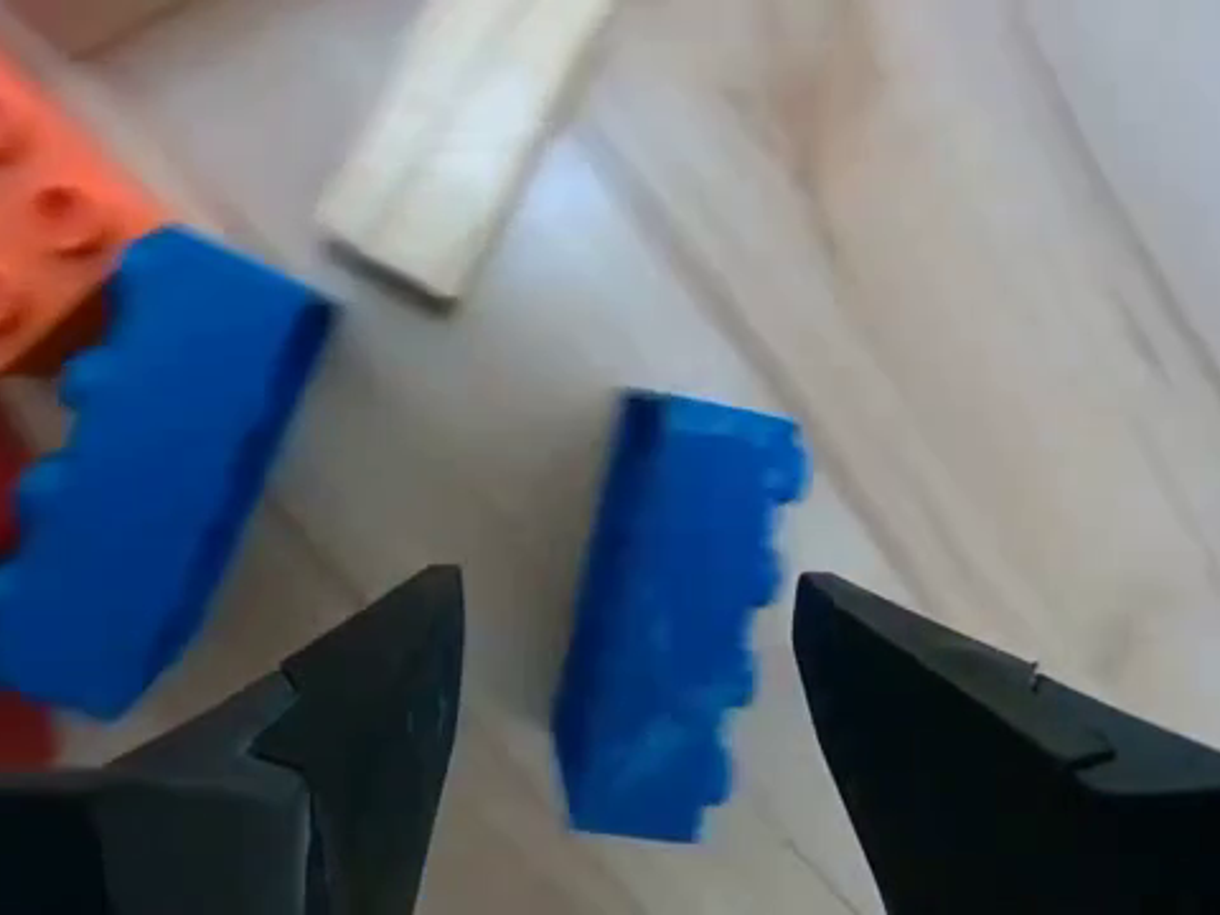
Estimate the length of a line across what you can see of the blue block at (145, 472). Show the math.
Real span: about 6.3 cm
Endpoints: (48, 702), (238, 255)
Span in the image = sqrt((238 - 48)^2 + (702 - 255)^2) = 486 px
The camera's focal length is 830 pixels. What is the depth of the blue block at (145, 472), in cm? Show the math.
Distance = focal length * real span / span in the image = 830 * 6.3 / 486 = 10.8 cm
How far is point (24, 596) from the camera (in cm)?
10.4
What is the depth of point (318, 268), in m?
0.13
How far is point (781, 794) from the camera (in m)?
0.16
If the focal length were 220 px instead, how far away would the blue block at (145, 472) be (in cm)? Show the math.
Distance = focal length * real span / span in the image = 220 * 6.3 / 486 = 2.9 cm
